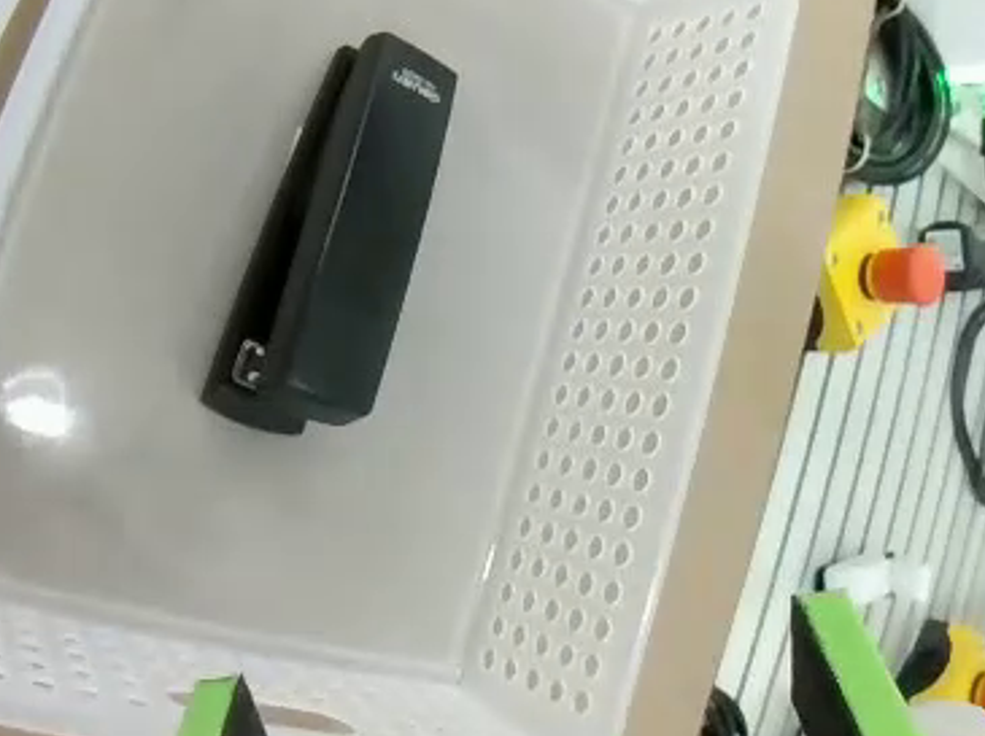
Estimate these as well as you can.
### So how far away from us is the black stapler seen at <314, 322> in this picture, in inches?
9.7in

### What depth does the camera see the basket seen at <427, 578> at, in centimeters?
32.7cm

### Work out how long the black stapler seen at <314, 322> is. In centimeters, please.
12.0cm

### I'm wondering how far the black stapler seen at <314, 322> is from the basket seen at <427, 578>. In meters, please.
0.118m

